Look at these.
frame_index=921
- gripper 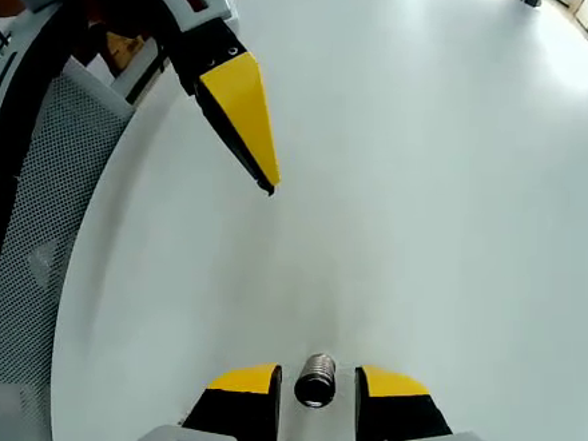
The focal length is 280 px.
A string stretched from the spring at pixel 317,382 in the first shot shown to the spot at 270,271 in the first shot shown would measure 85 mm.
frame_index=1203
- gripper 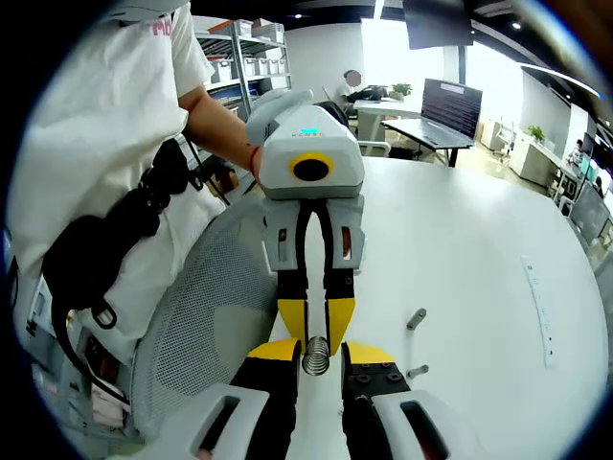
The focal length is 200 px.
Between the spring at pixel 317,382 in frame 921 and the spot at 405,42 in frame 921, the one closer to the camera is the spring at pixel 317,382 in frame 921.
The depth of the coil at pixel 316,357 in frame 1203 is 124 mm.
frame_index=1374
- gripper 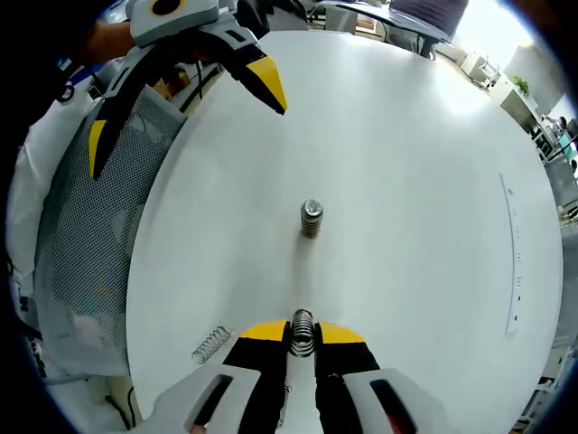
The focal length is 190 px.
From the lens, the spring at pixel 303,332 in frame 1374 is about 99 mm away.
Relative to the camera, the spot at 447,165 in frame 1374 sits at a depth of 197 mm.
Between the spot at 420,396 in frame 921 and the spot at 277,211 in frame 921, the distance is 133 mm.
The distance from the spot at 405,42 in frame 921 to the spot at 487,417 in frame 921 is 325 mm.
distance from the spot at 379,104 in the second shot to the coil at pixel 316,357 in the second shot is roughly 2413 mm
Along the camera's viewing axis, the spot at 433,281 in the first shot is 152 mm out.
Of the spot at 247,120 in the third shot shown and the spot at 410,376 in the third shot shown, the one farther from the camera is the spot at 247,120 in the third shot shown.
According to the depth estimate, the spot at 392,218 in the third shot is 181 mm from the camera.
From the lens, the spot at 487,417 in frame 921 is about 116 mm away.
